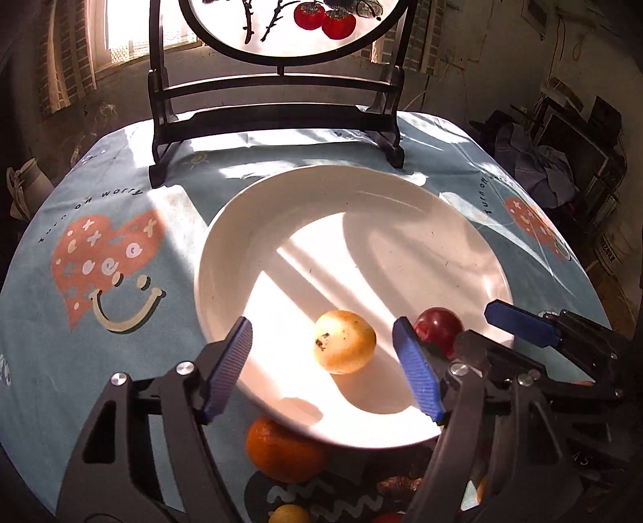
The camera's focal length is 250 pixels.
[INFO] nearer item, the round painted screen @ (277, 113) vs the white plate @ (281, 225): white plate
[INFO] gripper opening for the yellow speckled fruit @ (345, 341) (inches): 1.4
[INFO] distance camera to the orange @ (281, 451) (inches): 3.6
